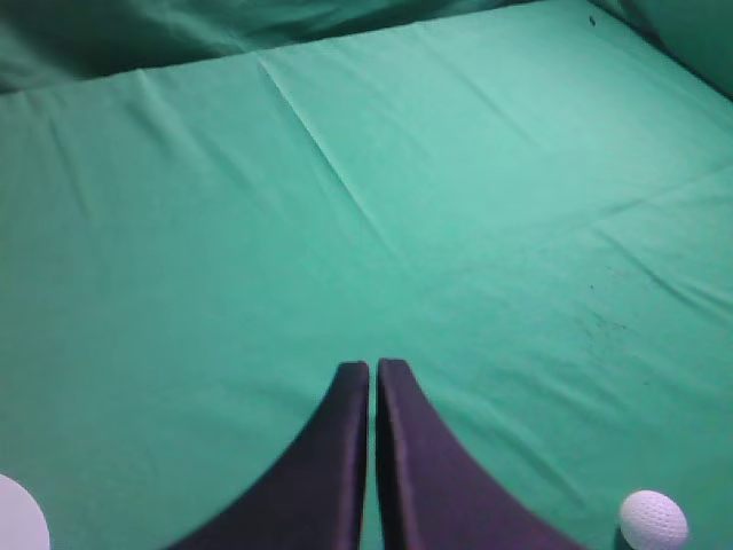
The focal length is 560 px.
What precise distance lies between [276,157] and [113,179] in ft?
0.487

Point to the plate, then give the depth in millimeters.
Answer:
(17, 523), 330 millimeters

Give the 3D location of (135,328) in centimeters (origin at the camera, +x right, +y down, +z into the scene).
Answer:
(-17.2, 5.4, 42.2)

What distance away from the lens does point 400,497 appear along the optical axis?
73 mm

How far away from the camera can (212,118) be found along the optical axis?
577mm

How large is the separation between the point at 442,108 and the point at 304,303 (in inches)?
12.36

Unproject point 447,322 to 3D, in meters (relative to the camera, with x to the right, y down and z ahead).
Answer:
(0.067, 0.055, 0.466)

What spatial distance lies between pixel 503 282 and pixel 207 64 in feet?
1.316

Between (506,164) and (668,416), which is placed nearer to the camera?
(668,416)

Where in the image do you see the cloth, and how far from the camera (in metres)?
[332, 159], 0.568 metres

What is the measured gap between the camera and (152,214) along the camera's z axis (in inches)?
19.29

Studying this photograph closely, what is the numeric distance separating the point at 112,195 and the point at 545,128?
0.467 m

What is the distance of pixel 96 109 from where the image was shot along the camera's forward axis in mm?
560

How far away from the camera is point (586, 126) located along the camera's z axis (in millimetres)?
671

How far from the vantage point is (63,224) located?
18.53 inches

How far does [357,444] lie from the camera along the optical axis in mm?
85

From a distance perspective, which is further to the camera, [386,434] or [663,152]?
[663,152]

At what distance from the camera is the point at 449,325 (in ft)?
1.524

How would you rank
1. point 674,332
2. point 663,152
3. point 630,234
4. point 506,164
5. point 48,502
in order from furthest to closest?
1. point 663,152
2. point 506,164
3. point 630,234
4. point 674,332
5. point 48,502
